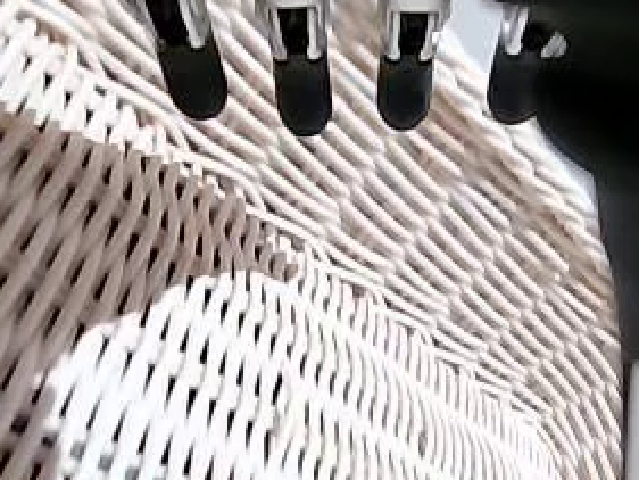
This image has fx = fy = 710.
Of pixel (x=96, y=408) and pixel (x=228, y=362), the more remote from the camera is pixel (x=228, y=362).
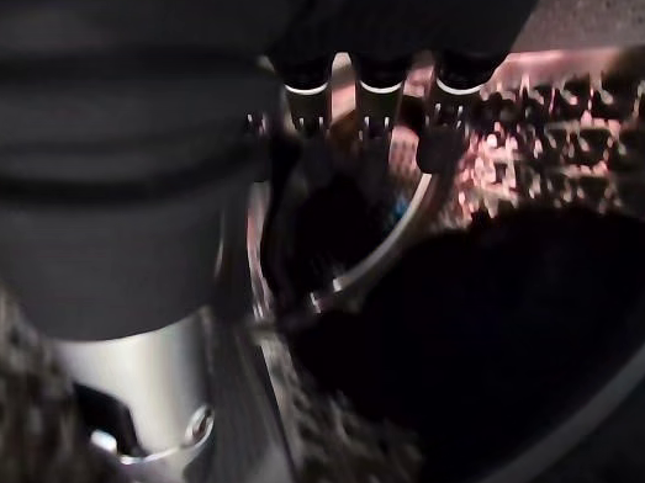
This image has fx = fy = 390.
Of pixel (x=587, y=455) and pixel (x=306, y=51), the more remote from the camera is pixel (x=587, y=455).
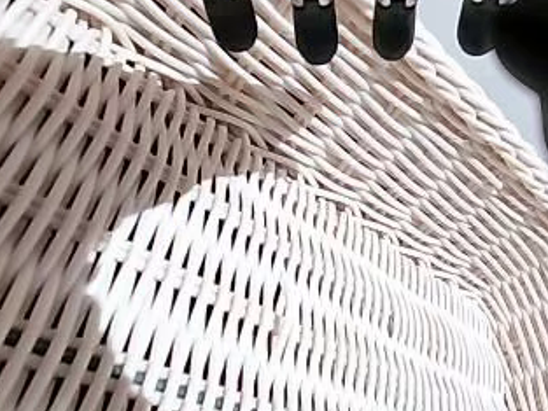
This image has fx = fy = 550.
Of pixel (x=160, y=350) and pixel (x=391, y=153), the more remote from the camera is pixel (x=391, y=153).
